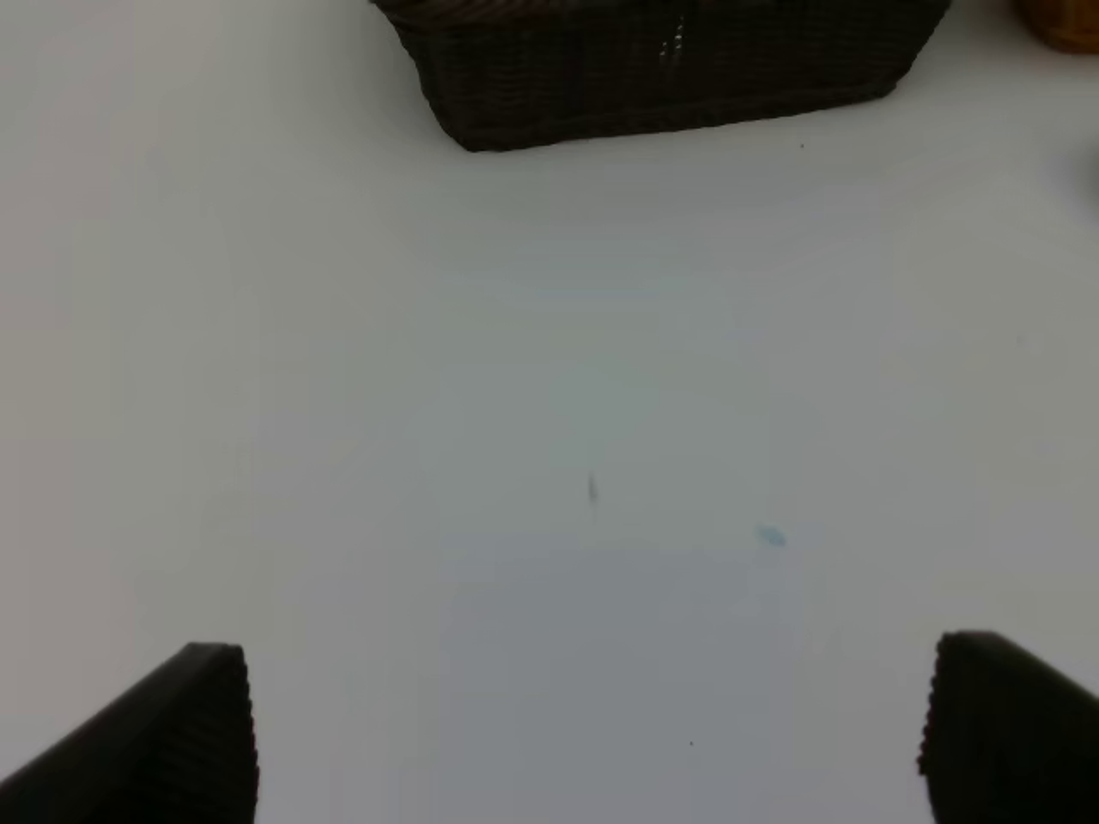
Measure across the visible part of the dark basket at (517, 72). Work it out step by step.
Real span ≈ 24.6 cm
Edges: (419, 75), (902, 75)
Span in the image = 902 - 419 = 483 px
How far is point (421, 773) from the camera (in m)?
0.35
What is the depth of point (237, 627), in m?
0.38
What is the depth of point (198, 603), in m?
0.39
